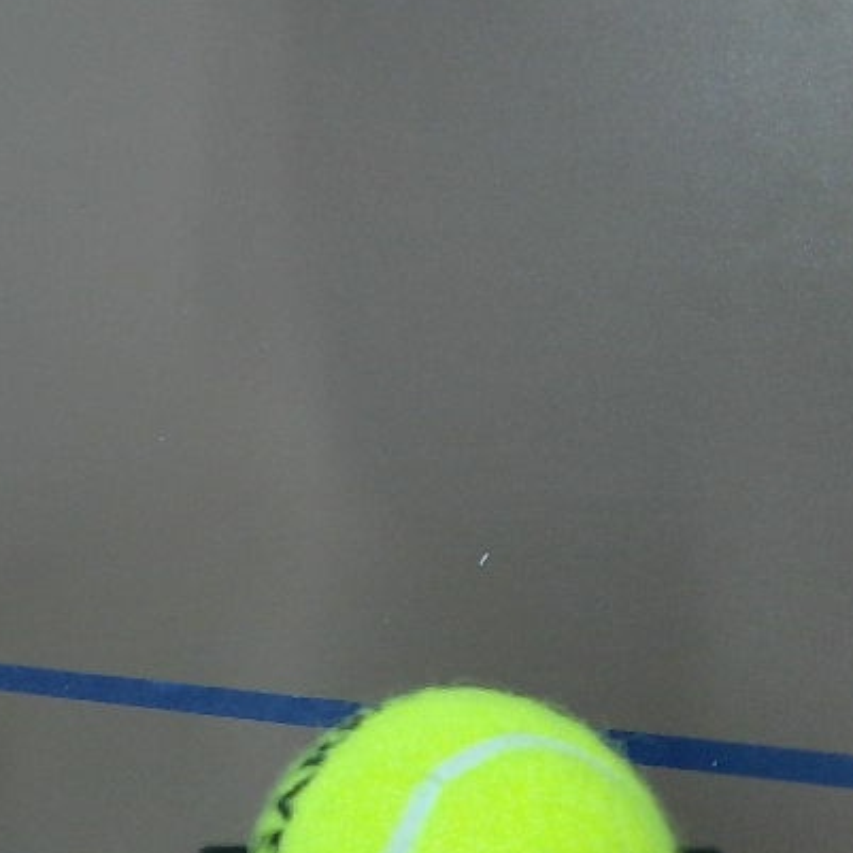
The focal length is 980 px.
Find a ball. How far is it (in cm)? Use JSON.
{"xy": [443, 777], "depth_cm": 12.4}
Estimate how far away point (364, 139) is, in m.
0.373
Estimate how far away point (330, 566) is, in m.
0.352
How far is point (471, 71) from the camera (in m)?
0.366
